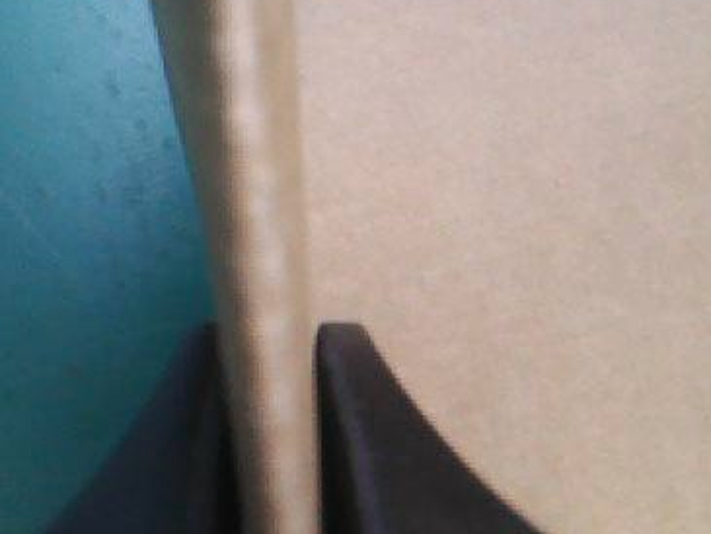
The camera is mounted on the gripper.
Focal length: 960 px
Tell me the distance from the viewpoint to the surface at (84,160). Approximately 27.8 centimeters.
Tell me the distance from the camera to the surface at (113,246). About 28.0 centimeters.
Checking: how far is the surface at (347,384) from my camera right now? 10.1 centimeters or so.
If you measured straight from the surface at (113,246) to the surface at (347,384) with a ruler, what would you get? That's roughly 19.3 centimeters.
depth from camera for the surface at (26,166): It's roughly 27.5 centimeters from the lens.
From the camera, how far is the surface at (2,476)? It's 27.7 centimeters away.
